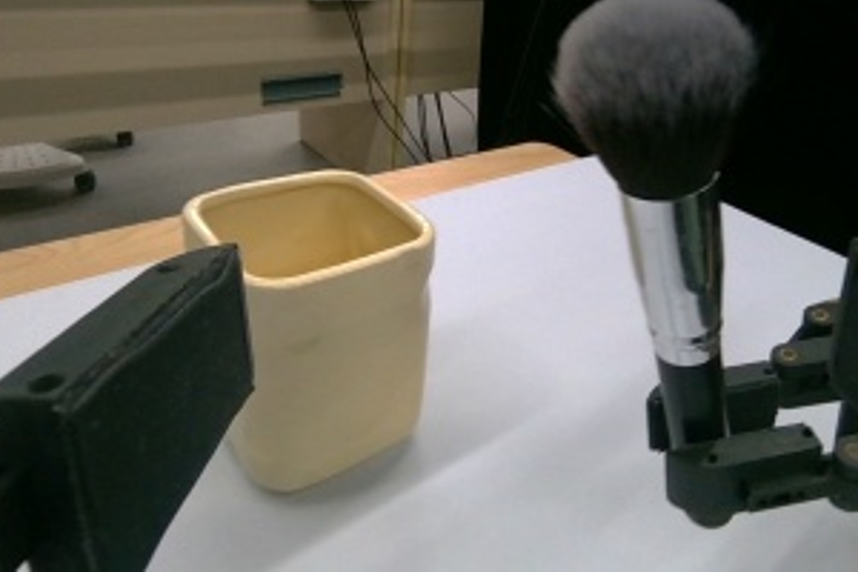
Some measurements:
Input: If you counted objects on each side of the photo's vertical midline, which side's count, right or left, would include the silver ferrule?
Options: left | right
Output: right
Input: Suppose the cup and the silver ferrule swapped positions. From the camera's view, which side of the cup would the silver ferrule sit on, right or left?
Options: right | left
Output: left
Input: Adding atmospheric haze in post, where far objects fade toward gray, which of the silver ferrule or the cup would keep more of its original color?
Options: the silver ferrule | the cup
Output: the silver ferrule
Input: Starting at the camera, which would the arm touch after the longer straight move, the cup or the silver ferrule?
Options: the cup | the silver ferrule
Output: the cup
